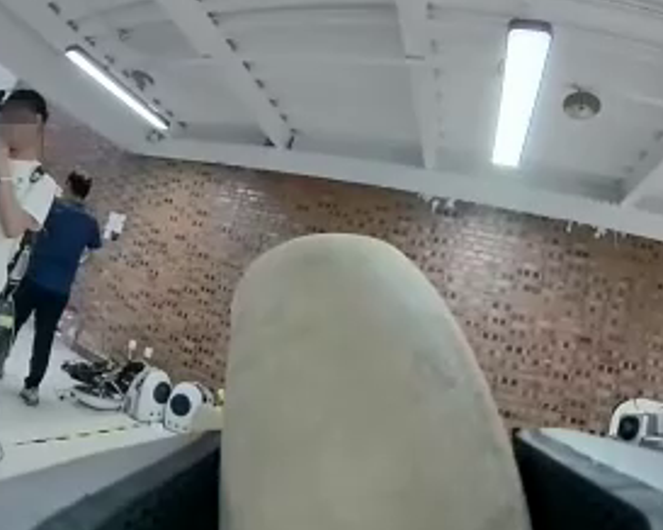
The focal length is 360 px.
What is the distance between the camera and the spot at pixel <452, 210>?
(a) 2.97 m (b) 4.86 m
(a) 2.97 m

camera to the spot at pixel <117, 356> distance pls
(a) 1.70 m (b) 3.61 m
(b) 3.61 m

Hey, which is nearer the camera, the spot at pixel <71, 57> or the spot at pixel <355, 142>?
(a) the spot at pixel <355, 142> (b) the spot at pixel <71, 57>
(b) the spot at pixel <71, 57>

Tell me the distance from the viewpoint to the spot at pixel <370, 125>.
(a) 5.45 m (b) 3.16 m
(b) 3.16 m

Estimate the camera's range to the spot at pixel <202, 309>.
(a) 15.41 m (b) 3.44 m (c) 32.61 m (d) 7.28 m
(b) 3.44 m

What distance separates the spot at pixel <59, 378> from the camera?
(a) 5.81 m (b) 2.82 m
(b) 2.82 m

Q: distance between the spot at pixel <117, 356> and the spot at pixel <59, 378>?
(a) 0.80 m (b) 0.39 m
(a) 0.80 m

